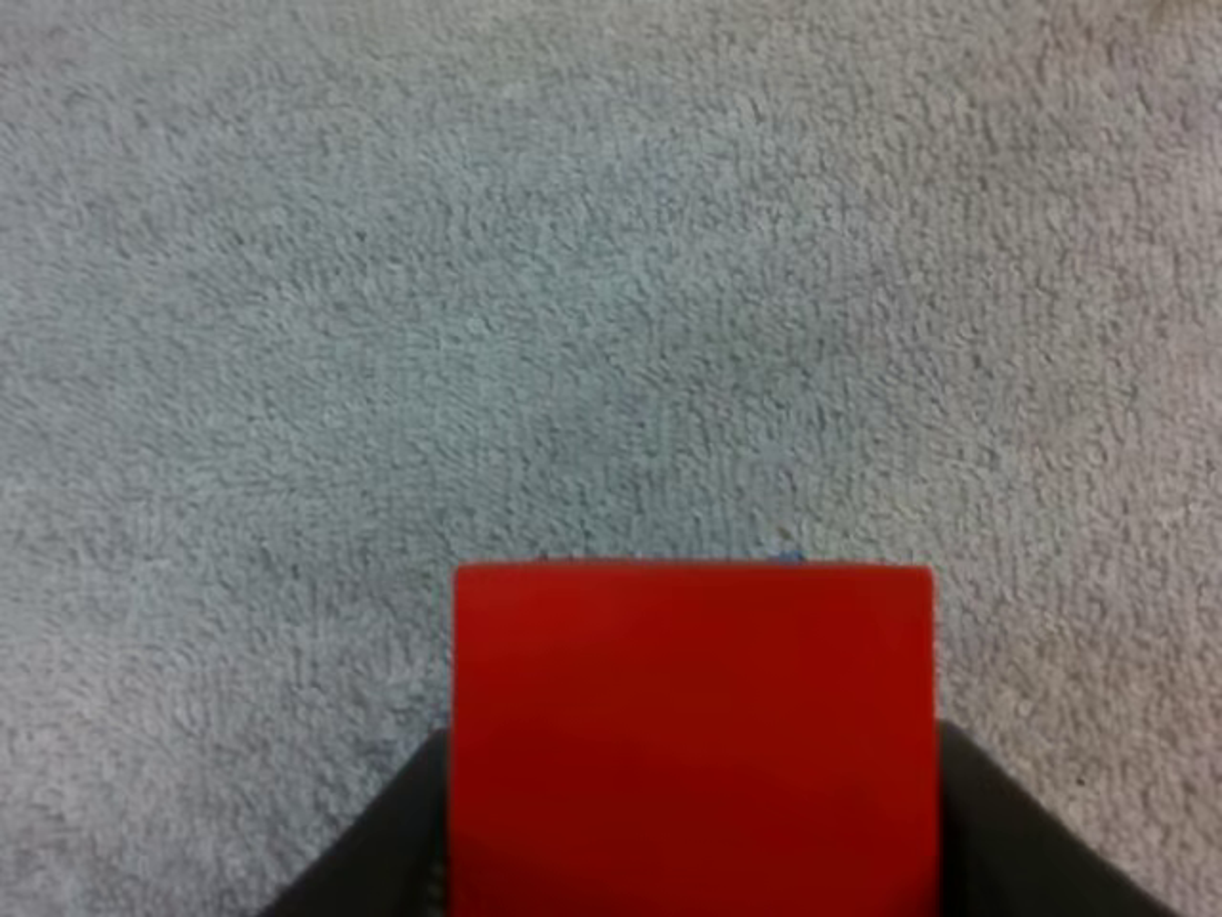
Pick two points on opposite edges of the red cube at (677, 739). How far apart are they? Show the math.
Real size ≈ 3.8 cm
Edges: (451, 739), (936, 739)
Apparent size = 936 - 451 = 485 px
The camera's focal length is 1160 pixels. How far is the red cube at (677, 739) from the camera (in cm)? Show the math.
Distance = focal length · real size / apparent size = 1160 · 3.8 / 485 = 9.1 cm
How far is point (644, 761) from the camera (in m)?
0.091
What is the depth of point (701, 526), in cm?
17.9
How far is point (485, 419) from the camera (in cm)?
18.1
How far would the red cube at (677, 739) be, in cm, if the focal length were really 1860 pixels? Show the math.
Distance = focal length · real size / apparent size = 1860 · 3.8 / 485 = 14.6 cm
